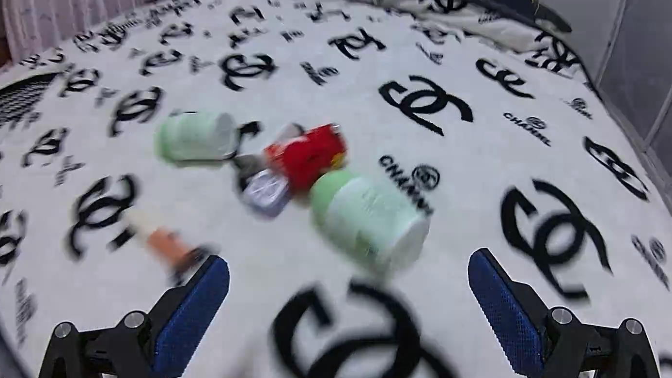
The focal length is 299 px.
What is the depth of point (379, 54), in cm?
43.2
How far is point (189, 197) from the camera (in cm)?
23.5
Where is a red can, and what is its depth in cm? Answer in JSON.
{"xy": [310, 155], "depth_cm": 22.7}
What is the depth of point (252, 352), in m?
0.14
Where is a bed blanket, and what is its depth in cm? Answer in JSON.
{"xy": [552, 88], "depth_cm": 38.0}
